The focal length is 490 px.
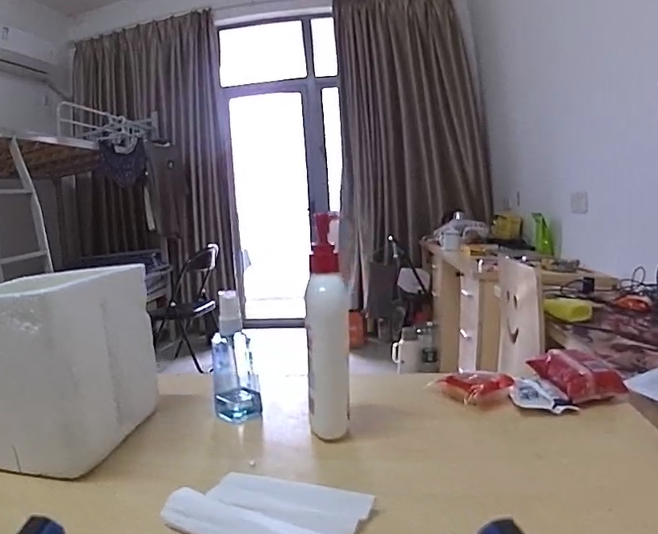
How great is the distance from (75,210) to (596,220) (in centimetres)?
375.8

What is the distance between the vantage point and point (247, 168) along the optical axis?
12.524 ft

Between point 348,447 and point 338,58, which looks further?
point 338,58

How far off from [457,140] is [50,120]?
3159 millimetres

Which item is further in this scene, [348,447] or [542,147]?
[542,147]

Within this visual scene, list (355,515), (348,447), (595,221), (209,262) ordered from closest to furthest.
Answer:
1. (355,515)
2. (348,447)
3. (595,221)
4. (209,262)

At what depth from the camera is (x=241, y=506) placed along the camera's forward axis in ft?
0.963

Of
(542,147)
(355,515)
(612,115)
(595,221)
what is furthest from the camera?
(542,147)

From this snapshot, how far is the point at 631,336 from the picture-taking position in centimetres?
74.4

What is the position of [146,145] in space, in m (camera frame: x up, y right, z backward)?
(0.827, -1.132, -2.953)

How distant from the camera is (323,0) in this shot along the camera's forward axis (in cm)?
351.4

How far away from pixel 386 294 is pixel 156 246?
5.899ft

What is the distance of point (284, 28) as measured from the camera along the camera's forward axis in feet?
12.088

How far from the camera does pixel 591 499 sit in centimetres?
29.5

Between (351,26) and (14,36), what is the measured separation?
244.4 centimetres

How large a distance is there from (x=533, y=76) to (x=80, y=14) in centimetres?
371.4

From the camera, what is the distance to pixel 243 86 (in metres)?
3.737

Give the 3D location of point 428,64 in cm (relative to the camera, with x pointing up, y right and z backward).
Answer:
(155.5, 76.5, -344.8)

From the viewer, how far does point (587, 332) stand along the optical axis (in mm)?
776

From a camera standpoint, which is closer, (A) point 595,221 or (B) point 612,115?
(B) point 612,115

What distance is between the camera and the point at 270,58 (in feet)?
12.196

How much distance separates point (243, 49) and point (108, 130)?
58.24 inches

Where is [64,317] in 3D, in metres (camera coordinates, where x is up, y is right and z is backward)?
(-0.031, -0.197, -0.331)
